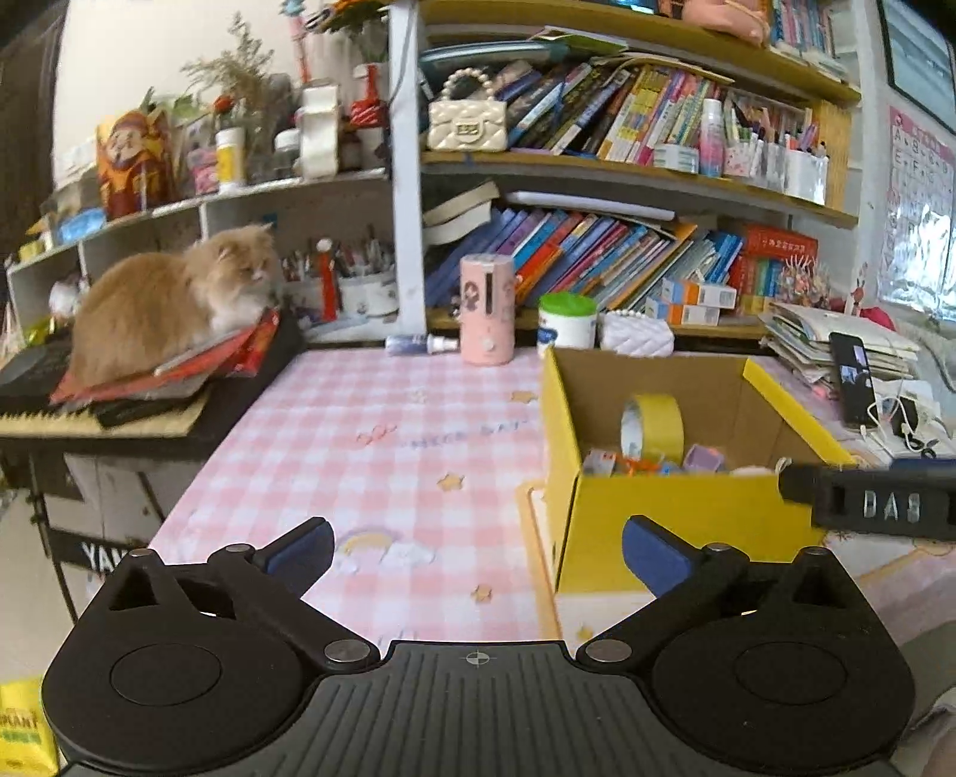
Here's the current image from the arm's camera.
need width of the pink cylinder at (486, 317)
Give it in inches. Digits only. 3.3
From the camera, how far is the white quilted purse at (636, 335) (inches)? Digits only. 27.3
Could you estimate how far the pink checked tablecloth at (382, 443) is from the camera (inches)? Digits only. 19.9
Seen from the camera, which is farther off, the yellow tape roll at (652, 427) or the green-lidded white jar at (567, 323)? green-lidded white jar
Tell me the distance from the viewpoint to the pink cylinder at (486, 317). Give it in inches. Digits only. 25.8
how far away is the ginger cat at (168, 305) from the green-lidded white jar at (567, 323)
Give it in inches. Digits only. 24.9
